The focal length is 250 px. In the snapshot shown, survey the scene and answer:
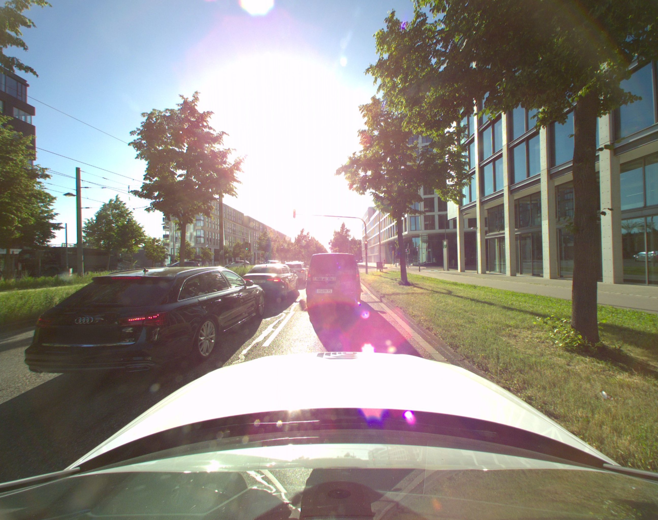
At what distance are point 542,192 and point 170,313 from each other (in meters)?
22.2

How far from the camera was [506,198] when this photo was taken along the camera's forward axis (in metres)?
20.8

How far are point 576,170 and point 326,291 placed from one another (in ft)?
19.7

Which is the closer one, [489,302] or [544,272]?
[489,302]

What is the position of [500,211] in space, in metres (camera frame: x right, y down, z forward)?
(16.72, -4.67, 24.73)

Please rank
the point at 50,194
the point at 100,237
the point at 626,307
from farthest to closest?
the point at 100,237
the point at 50,194
the point at 626,307

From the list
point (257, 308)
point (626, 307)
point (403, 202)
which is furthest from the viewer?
point (403, 202)

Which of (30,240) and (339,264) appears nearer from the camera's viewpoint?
(339,264)

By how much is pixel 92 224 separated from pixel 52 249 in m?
7.36

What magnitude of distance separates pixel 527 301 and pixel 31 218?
2562cm

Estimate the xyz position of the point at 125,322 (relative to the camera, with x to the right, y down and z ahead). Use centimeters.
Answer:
(-252, 76, 299)

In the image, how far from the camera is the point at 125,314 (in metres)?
2.98

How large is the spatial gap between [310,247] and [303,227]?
20.2ft

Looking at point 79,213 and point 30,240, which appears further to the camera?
point 30,240

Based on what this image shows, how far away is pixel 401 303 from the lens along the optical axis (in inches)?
301

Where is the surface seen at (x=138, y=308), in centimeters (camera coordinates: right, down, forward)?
(-236, 60, 298)

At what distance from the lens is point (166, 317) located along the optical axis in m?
3.09

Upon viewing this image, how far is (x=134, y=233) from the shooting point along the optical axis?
23.2 m

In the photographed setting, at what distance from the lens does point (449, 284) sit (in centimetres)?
1411

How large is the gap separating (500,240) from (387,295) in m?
21.2

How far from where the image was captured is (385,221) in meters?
70.2

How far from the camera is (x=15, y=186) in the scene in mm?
14181

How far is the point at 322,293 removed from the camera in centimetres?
756
